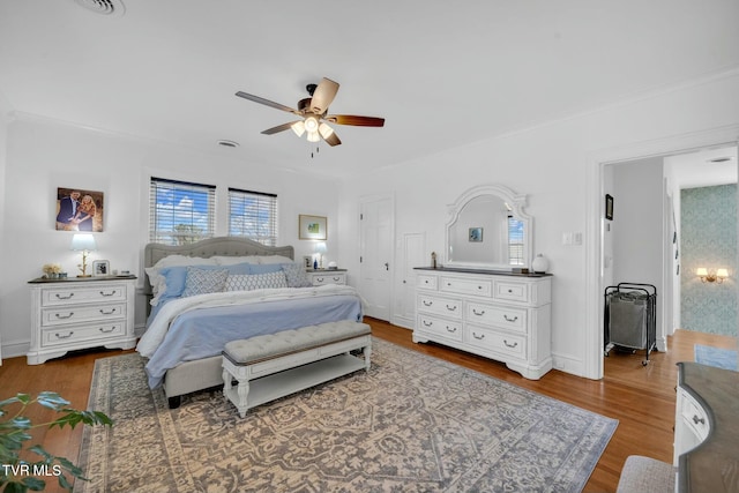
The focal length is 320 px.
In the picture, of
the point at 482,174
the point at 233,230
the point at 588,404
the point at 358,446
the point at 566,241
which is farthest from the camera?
the point at 233,230

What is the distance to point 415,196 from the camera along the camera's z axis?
507 centimetres

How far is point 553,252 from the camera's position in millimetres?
3514

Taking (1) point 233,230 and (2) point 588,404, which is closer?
(2) point 588,404

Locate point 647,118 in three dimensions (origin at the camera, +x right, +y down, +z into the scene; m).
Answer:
(2.54, -1.17, 2.91)

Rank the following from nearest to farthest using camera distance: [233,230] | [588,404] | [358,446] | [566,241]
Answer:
[358,446]
[588,404]
[566,241]
[233,230]

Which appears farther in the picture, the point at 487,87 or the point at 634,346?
the point at 634,346

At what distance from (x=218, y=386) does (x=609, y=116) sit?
453 centimetres

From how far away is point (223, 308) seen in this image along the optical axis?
9.43ft

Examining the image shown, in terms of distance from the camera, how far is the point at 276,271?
14.4 feet

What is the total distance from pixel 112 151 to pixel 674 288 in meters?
8.44

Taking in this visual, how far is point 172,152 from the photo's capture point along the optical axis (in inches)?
179

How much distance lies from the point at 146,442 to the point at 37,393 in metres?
1.57

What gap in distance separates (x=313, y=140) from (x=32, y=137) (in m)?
3.44

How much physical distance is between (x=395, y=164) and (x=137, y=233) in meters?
3.90

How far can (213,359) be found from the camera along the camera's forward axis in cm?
271

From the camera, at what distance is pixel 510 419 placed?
2.42 metres

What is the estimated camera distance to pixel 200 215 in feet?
15.8

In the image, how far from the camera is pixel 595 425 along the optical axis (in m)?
2.36

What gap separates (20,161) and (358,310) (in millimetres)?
4185

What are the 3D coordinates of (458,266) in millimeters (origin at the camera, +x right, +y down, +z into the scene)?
(1227, 269, 4375)

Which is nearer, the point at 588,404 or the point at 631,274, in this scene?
the point at 588,404

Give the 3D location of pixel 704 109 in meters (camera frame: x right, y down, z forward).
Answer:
(2.77, -1.14, 2.64)
